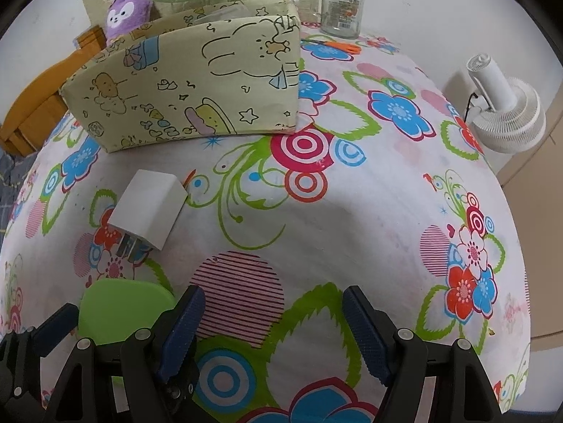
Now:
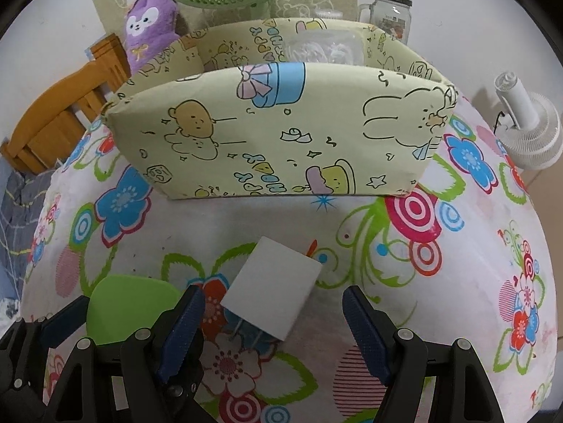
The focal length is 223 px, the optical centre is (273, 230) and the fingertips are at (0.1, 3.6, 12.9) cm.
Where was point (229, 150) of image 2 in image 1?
[131, 104]
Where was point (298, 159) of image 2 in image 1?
[175, 103]
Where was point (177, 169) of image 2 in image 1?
[106, 123]
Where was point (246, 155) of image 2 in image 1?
[141, 105]
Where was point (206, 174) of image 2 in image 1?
[124, 125]
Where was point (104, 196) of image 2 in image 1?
[69, 157]
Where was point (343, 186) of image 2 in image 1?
[221, 124]
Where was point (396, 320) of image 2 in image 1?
[258, 241]
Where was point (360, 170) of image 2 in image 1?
[226, 105]
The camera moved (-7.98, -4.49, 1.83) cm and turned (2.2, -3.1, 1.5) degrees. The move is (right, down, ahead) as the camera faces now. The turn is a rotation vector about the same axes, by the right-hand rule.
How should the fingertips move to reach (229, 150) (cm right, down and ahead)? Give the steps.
Match in image 1: (131, 104)
Lens distortion: too large to triangulate
Estimated depth ~ 11.5 cm
Right of the camera ~ -2.4 cm
Down from the camera ~ -4.4 cm
Offset = (right, down, depth) - fingertips = (-2.4, -4.4, 11.5) - (0.1, 3.6, 12.9) = (-2.5, -8.0, -1.4) cm
Between the fingers? no
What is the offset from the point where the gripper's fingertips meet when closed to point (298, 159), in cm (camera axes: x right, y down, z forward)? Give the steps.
Match in image 1: (175, 103)
Lens distortion: too large to triangulate
Estimated depth ~ 11.9 cm
Right of the camera = (x - centre x) * depth / focal length = (298 - 273) * 11.9 / 223 = 1.3 cm
Down from the camera = (y - centre y) * depth / focal length = (159 - 230) * 11.9 / 223 = -3.8 cm
Offset = (right, down, depth) - fingertips = (1.3, -3.8, 11.9) - (0.1, 3.6, 12.9) = (1.2, -7.4, -1.0) cm
Between the fingers? no
